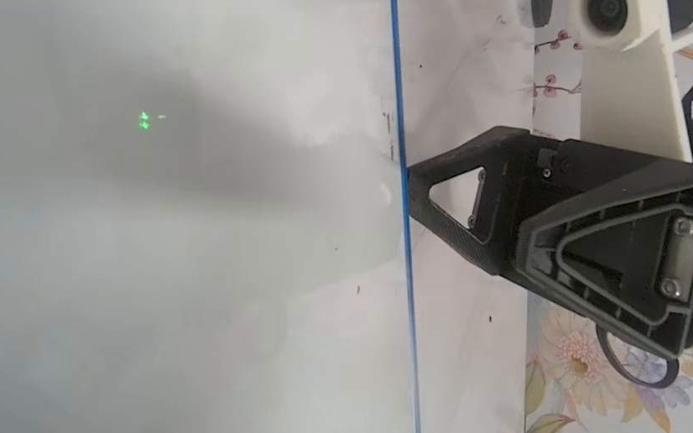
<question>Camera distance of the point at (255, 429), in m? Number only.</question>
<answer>0.134</answer>
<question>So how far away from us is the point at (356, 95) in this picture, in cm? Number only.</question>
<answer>17.4</answer>
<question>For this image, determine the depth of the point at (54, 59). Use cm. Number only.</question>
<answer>7.8</answer>
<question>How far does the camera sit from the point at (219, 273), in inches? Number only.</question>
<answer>4.6</answer>
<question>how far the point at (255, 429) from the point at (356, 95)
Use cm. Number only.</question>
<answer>9.3</answer>
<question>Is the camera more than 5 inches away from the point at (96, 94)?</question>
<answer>nope</answer>
